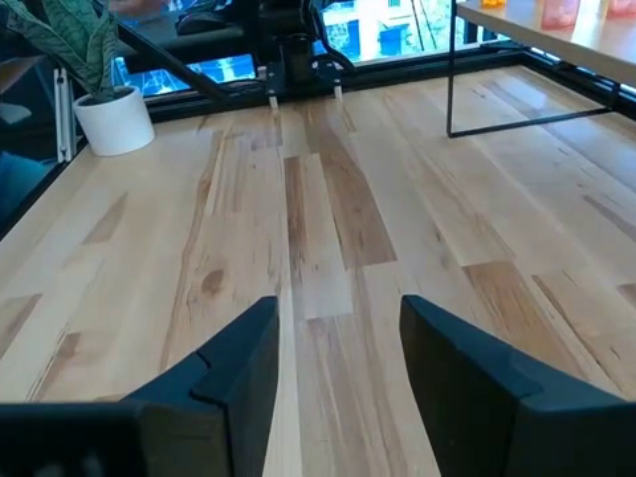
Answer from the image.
1. Give the depth of the point at x=312, y=355 relative to the camera. [metres] Just the number.
0.280
2. From the camera, how far is the point at x=74, y=204, in metres? Just the number.
0.502
3. What's the as-the-crow-flies distance from the point at x=403, y=54 to the point at x=526, y=192, in metres? Just the number.
0.465
4. In this picture, how far from the camera is the point at x=526, y=192, in metres? Just the number.
0.405
5. Is the point at x=406, y=451 in front of the point at x=403, y=54, as seen from the camera?
Yes
6. What's the depth to the point at x=334, y=261, in metres? Just the number.
0.355
